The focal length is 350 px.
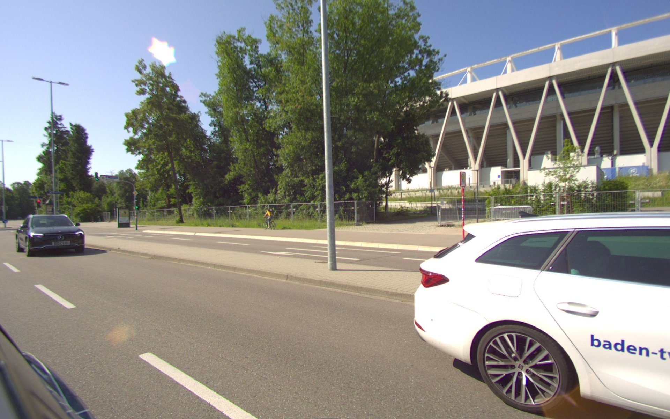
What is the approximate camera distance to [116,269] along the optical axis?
32.1 ft

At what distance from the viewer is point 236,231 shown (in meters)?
30.1

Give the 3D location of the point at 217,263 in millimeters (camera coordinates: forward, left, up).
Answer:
(9924, 3211, -1517)

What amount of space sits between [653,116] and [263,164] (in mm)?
64156

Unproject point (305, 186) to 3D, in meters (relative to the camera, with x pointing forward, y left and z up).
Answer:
(35.68, 2.47, 2.17)

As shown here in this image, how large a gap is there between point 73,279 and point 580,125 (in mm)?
77054

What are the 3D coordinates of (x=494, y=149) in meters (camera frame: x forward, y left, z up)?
(75.66, -35.85, 12.47)

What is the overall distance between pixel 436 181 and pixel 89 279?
68.2 metres

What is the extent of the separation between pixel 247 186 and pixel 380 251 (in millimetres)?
27424

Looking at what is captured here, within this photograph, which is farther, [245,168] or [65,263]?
[245,168]

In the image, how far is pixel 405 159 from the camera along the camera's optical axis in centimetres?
4196

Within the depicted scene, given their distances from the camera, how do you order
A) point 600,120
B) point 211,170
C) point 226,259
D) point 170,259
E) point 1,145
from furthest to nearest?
point 600,120 > point 1,145 > point 211,170 > point 170,259 > point 226,259

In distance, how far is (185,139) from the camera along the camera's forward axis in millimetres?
43717

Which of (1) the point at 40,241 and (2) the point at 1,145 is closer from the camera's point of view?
(1) the point at 40,241

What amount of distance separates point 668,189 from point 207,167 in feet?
186

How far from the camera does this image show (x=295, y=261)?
1017 centimetres

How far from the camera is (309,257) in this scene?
12205mm

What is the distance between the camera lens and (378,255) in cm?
1311

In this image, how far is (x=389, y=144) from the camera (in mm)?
45107

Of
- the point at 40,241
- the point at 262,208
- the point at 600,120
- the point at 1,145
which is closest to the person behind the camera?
the point at 40,241

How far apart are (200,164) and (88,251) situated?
3373 cm

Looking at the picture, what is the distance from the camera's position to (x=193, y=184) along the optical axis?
49394 mm

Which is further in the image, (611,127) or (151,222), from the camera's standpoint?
(611,127)
